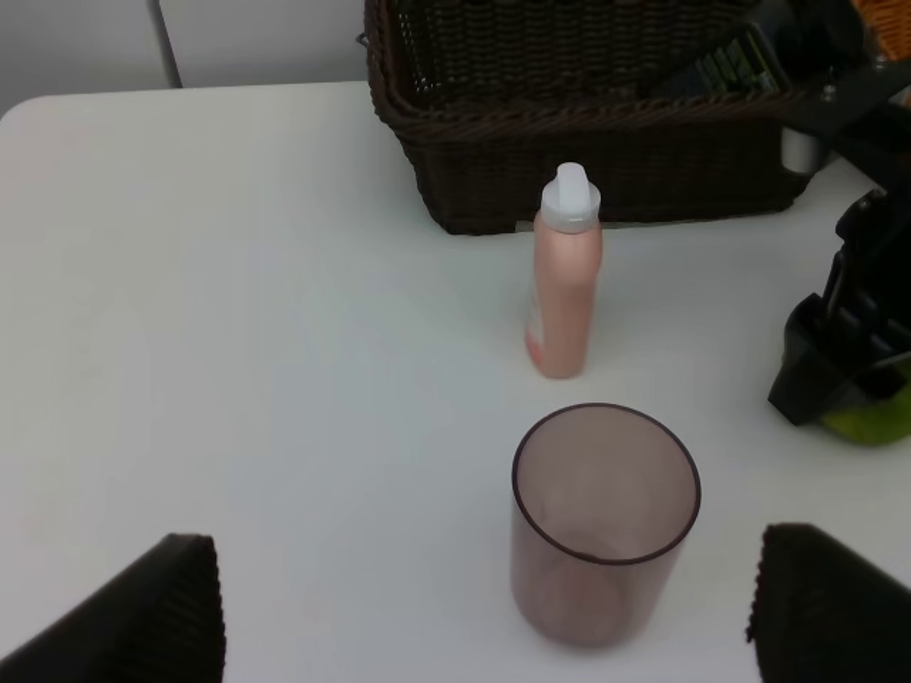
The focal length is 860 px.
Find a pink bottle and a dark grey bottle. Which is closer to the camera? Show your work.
Pink bottle: at (568, 285), depth ~ 41.9 cm
Dark grey bottle: at (719, 64), depth ~ 50.3 cm
Depths: 41.9 < 50.3
Closer to the camera: pink bottle
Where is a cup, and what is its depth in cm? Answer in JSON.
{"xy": [605, 520], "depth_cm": 38.6}
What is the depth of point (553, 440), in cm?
34.6
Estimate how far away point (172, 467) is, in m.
0.433
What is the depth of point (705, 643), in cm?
37.8
